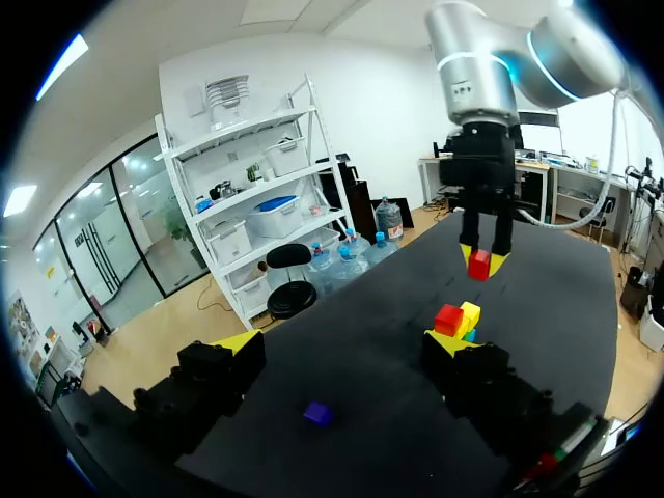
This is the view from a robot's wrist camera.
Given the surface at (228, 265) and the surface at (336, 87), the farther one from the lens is the surface at (336, 87).
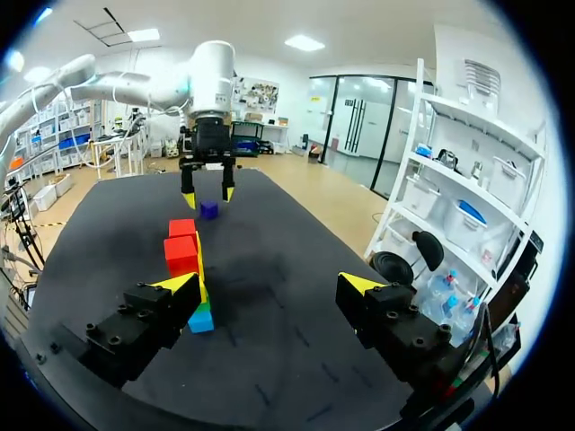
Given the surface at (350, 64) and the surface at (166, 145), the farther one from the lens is the surface at (166, 145).
